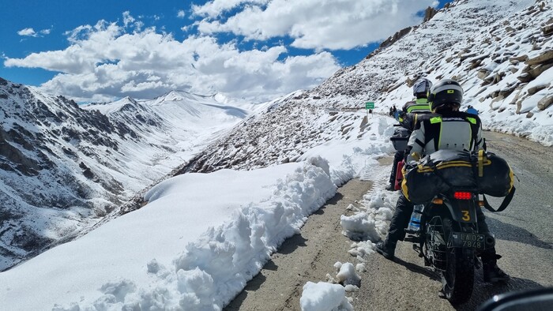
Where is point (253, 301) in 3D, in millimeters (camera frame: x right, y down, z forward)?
(-262, 1650, 3742)

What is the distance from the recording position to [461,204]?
128 inches

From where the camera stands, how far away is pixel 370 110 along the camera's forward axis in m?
26.1

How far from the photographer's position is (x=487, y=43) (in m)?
29.9

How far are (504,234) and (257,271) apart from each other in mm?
3985

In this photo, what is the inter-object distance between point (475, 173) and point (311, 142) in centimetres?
2439

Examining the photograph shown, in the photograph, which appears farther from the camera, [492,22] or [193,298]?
[492,22]

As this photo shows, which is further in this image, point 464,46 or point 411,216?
point 464,46

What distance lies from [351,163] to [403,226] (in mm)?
6646

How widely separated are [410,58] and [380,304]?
6270 centimetres

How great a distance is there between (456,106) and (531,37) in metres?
25.8

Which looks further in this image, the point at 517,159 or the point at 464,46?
the point at 464,46

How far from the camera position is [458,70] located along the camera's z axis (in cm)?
2847

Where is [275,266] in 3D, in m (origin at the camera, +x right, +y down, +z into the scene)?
(-0.02, 1.52, 4.56)

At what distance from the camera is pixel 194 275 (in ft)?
11.6

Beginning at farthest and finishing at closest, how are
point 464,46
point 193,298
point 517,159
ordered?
point 464,46, point 517,159, point 193,298

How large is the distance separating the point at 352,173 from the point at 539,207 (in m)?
4.54

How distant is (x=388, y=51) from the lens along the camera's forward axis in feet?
225

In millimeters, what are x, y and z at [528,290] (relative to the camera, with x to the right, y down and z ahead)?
(1112, 597, 1465)

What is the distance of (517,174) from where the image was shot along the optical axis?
28.1 feet

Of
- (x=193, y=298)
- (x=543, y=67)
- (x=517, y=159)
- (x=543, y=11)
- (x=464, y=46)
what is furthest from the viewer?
(x=464, y=46)

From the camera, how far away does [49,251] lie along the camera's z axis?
19.4ft

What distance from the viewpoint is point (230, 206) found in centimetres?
676
